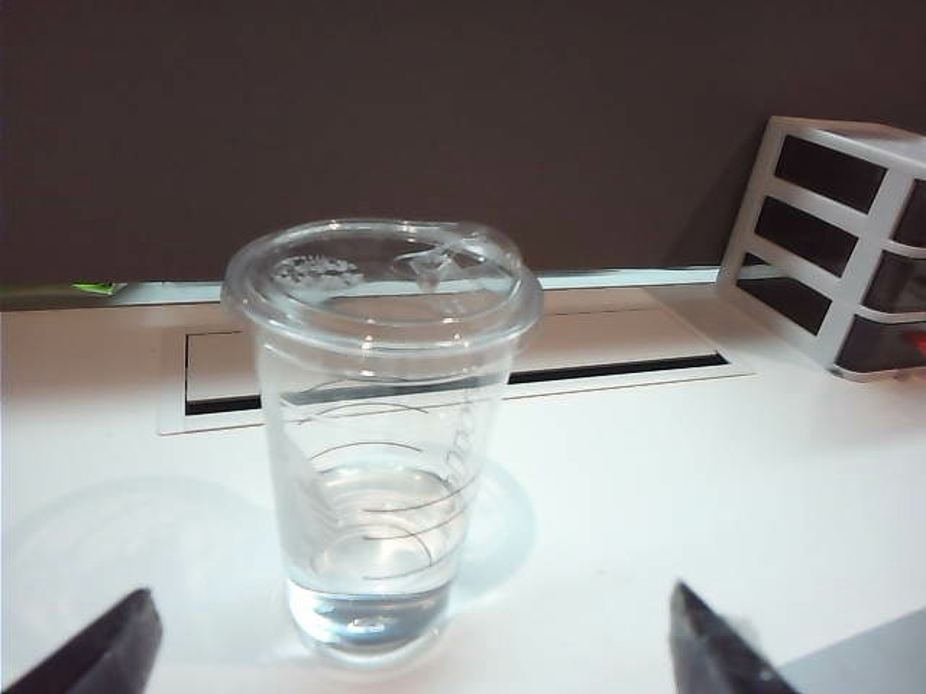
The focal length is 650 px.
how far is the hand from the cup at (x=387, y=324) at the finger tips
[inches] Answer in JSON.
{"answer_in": 3.8}
